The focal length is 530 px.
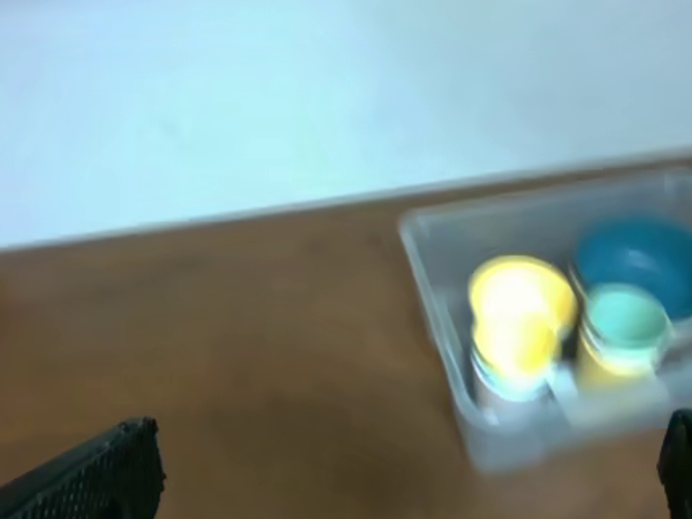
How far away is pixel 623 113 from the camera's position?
0.796 metres

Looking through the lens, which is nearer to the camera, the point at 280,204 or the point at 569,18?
the point at 569,18

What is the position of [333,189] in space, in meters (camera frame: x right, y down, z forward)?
(-0.018, -0.112, 0.850)

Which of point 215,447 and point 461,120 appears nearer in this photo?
point 215,447

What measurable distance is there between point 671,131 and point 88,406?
0.948m

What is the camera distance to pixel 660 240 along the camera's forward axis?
0.608 metres

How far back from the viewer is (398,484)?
52.4 cm

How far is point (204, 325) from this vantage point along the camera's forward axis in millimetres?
713

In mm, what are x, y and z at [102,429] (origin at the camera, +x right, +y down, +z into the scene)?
(-271, 191, 618)

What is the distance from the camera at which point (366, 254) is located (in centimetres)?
77.6

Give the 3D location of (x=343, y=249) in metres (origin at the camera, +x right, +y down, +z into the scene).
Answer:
(-0.002, -0.015, 0.788)

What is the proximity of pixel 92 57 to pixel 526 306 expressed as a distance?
2.049 feet

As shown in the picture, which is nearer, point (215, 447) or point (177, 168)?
point (215, 447)

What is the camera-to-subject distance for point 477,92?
75.3cm

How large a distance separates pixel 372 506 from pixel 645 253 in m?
0.442

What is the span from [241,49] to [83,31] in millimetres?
186

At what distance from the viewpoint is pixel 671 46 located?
0.724 m

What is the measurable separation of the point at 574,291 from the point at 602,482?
0.671ft

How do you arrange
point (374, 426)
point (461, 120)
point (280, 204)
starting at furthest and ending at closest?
1. point (280, 204)
2. point (461, 120)
3. point (374, 426)

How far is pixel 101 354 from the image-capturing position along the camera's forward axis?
0.699 m

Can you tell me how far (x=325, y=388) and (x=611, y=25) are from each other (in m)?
0.628

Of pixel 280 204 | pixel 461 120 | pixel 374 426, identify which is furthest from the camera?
pixel 280 204

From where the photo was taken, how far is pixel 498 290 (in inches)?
24.80
